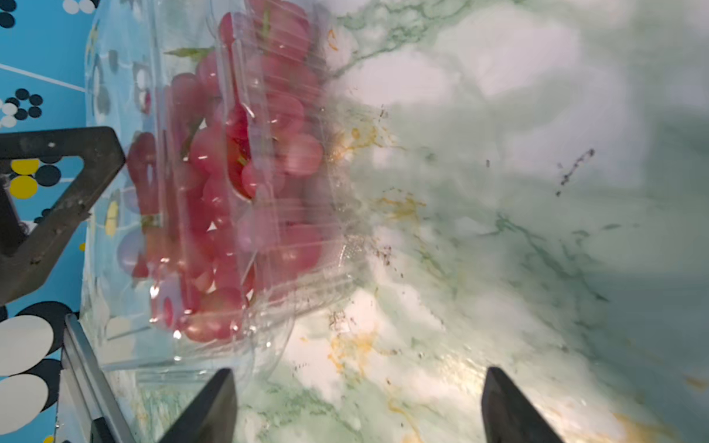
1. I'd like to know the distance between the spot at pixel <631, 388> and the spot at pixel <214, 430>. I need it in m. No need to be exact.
0.10
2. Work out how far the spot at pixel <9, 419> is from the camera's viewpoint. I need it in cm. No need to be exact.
56
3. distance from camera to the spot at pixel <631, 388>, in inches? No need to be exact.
4
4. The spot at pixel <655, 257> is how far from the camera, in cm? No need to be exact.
10
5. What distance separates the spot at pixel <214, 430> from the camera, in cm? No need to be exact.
9
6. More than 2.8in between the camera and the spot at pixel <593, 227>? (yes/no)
yes
